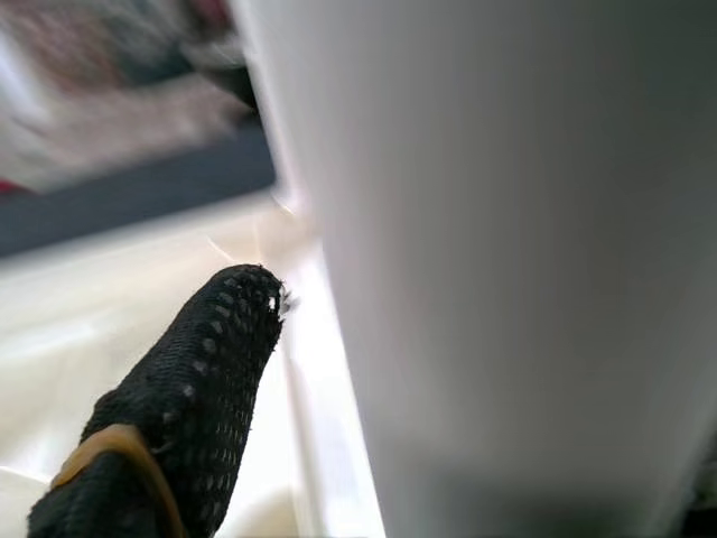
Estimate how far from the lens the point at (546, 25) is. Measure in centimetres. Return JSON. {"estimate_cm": 10.4}
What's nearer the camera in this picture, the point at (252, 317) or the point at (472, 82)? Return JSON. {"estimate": "point at (252, 317)"}
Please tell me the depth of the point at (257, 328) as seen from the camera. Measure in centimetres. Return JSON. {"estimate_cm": 8.5}
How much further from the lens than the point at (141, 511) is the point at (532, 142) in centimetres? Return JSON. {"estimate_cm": 6.0}
